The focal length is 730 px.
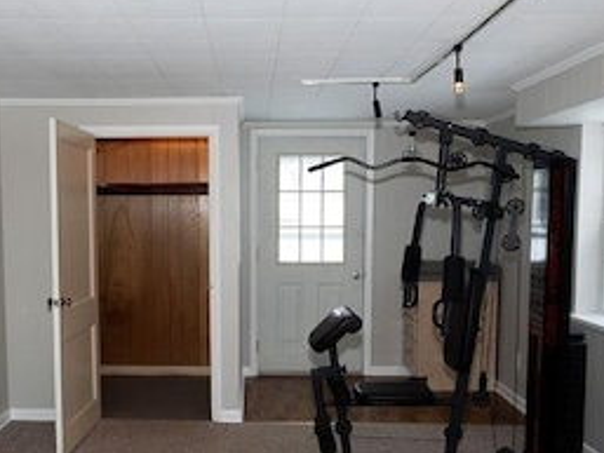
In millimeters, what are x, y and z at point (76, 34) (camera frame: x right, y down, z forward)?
(-980, -824, 3141)

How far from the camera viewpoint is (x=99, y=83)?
427 centimetres

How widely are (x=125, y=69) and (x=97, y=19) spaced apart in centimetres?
96

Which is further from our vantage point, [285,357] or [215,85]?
[285,357]

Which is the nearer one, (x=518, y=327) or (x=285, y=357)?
(x=518, y=327)

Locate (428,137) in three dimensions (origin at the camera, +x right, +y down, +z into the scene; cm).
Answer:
(98, -69, 591)

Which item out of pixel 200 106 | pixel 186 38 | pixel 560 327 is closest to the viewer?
pixel 186 38

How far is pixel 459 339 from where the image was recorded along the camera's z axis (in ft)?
13.4

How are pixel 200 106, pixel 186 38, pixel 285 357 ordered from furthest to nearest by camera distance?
pixel 285 357
pixel 200 106
pixel 186 38

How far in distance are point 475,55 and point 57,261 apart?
246 centimetres

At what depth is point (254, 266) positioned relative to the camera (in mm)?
6325

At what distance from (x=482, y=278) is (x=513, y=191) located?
1.90 meters

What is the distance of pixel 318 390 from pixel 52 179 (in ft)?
6.15

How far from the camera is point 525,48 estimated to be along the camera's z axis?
3.59 m

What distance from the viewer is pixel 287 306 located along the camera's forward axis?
6384 millimetres

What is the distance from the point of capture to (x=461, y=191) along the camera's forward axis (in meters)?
6.36

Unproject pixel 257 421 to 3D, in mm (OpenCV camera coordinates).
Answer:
(-319, 1358, 4953)

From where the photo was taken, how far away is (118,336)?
6482 mm

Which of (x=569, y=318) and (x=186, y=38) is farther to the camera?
(x=569, y=318)

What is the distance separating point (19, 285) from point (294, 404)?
2.17 metres

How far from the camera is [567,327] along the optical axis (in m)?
3.97

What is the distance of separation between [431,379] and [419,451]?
1487 mm

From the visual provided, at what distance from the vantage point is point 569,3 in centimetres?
288
